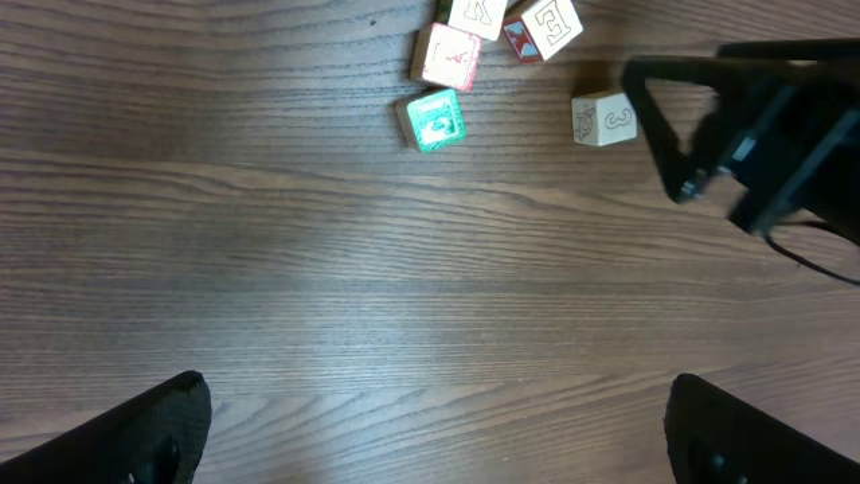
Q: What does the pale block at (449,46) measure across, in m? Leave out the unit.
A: 0.035
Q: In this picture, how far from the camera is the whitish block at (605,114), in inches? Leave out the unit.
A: 10.9
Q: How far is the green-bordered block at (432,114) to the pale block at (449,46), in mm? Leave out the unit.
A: 37
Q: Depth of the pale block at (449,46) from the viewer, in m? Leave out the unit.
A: 0.236
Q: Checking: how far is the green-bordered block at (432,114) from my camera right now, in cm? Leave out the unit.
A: 24.5
